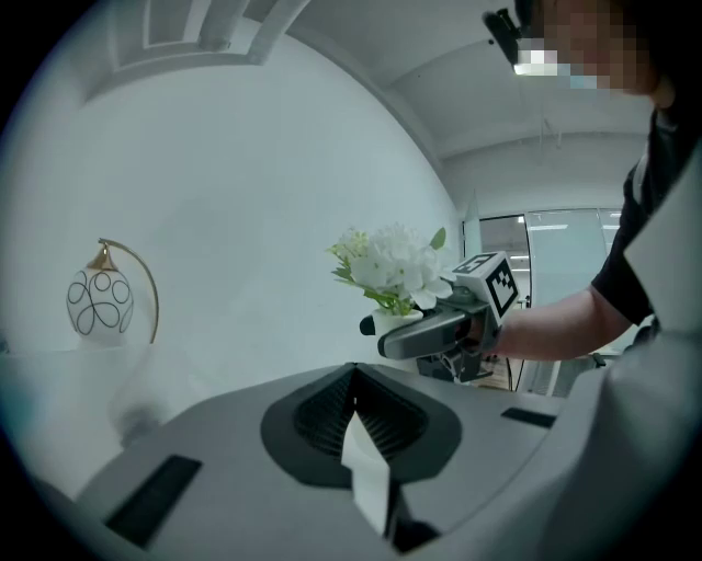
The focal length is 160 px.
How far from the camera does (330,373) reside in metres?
0.093

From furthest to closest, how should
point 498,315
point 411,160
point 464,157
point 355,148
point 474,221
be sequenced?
1. point 464,157
2. point 474,221
3. point 411,160
4. point 355,148
5. point 498,315

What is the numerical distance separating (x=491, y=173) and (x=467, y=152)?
19.98 inches

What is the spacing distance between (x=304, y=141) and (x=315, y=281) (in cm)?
51.2

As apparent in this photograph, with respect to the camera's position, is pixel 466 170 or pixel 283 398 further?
pixel 466 170

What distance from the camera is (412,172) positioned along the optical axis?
106.1cm

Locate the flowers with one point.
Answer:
(391,264)

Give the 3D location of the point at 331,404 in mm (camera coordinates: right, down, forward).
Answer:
(-11, 66, 76)

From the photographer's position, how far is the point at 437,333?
5.68 inches

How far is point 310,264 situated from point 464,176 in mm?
2730

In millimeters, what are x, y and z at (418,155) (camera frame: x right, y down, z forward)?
(576, -1093, 1173)

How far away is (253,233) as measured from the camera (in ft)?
1.322

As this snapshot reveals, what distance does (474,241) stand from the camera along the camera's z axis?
1580 millimetres

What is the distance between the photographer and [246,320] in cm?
39.3

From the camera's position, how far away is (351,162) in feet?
2.105

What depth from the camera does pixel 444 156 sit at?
76.25 inches

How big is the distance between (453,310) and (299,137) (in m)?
0.698

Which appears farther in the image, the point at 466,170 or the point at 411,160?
the point at 466,170
